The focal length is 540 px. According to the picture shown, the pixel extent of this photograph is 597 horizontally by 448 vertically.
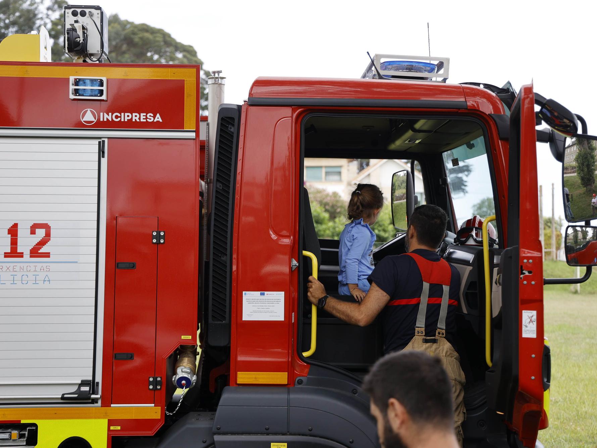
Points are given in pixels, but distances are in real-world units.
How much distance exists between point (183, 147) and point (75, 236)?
72 cm

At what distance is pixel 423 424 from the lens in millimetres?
1431

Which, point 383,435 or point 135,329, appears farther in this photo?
point 135,329

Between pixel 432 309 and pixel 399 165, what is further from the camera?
pixel 399 165

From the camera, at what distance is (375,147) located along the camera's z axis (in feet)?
14.4

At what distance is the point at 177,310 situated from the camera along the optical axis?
9.10 ft

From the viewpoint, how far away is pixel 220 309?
9.35ft

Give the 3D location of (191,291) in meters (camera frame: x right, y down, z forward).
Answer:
(-0.55, 0.35, 2.78)

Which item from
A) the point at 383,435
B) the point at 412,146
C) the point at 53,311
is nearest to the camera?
the point at 383,435

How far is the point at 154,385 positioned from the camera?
2.76m

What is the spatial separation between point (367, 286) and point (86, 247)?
1613 mm

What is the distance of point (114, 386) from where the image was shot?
9.05 feet

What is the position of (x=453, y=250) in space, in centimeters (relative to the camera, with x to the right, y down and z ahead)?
(108, 19, 374)

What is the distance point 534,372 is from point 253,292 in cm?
144

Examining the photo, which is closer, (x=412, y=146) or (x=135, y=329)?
(x=135, y=329)

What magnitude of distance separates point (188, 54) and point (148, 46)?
1.89m

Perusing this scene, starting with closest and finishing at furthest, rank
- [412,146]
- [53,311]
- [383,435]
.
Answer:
1. [383,435]
2. [53,311]
3. [412,146]

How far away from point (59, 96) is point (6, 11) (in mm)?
24679

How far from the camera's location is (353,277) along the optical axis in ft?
10.8

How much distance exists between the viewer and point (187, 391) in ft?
11.3

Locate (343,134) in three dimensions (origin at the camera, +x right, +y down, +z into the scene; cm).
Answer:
(34, -67, 404)

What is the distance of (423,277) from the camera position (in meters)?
3.03

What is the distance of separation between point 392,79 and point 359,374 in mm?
1709
